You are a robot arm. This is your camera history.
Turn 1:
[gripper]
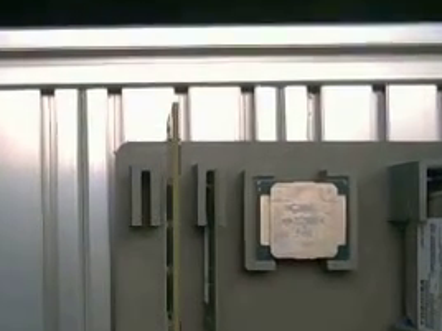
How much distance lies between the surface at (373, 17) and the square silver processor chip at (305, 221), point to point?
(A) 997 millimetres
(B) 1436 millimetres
A
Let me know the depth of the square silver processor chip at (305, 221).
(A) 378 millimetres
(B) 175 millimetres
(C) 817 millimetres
A
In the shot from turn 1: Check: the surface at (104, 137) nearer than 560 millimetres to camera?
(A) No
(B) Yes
B
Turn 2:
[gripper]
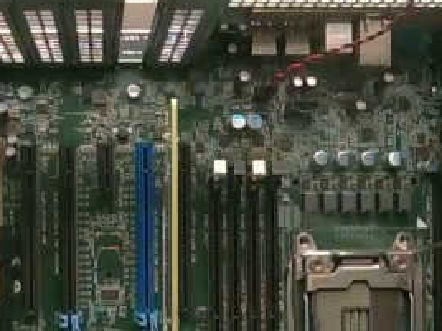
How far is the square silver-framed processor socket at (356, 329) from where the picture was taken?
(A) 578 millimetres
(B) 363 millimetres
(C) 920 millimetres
B
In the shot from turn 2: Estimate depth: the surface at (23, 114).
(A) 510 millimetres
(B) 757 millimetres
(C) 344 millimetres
C
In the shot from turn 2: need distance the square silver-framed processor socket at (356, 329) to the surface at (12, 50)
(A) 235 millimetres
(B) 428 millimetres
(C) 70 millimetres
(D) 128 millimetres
A
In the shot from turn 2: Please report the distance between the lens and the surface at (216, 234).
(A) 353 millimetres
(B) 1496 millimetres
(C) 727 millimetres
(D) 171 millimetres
A
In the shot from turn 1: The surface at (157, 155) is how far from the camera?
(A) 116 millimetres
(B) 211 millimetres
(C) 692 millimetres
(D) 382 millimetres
D
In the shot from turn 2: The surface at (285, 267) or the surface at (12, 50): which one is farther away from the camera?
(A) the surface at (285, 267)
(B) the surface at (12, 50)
A
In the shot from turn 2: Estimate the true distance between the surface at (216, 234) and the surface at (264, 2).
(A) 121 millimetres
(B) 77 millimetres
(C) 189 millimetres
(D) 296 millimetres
A
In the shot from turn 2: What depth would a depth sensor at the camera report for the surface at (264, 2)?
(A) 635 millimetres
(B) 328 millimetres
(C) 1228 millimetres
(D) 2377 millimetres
B
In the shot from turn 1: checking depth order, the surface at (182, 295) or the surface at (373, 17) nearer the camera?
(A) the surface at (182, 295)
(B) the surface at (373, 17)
A
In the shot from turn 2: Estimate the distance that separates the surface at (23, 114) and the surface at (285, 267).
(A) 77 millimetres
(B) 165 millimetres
B
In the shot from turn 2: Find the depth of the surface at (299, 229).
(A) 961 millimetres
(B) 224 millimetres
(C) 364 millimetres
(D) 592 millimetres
C
